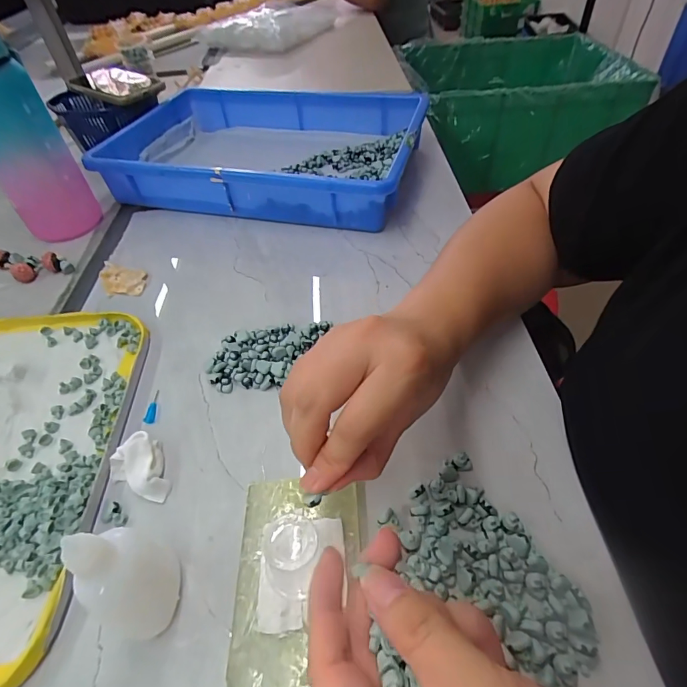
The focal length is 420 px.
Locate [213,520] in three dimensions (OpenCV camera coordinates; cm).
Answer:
(-8.0, 11.0, 26.0)

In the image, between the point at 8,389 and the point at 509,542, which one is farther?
the point at 8,389

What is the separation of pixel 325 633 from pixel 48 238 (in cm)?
51.1

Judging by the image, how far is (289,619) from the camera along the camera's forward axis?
218mm

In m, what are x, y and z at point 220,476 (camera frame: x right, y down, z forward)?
(-0.082, 0.088, 0.279)

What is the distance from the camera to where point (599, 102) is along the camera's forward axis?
0.884 meters

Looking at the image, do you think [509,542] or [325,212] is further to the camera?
[325,212]

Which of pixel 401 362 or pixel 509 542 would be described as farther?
pixel 509 542

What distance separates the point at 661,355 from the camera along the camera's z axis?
457 millimetres

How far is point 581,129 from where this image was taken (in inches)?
35.83

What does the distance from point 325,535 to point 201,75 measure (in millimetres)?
995

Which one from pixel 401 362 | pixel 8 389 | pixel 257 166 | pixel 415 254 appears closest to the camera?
pixel 401 362

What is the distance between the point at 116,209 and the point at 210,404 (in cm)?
34.4

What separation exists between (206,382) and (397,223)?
10.56 inches

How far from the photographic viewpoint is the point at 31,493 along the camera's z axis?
268mm

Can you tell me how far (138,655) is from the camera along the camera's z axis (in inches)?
8.45

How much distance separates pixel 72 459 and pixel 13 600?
0.273 ft

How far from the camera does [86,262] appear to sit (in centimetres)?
44.9

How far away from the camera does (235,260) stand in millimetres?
438

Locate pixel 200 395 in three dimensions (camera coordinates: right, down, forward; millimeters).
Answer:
(-110, 40, 324)

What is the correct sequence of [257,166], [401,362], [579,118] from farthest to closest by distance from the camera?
[579,118] → [257,166] → [401,362]

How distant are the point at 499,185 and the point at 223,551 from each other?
94.6 cm

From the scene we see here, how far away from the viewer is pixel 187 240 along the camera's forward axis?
1.551ft
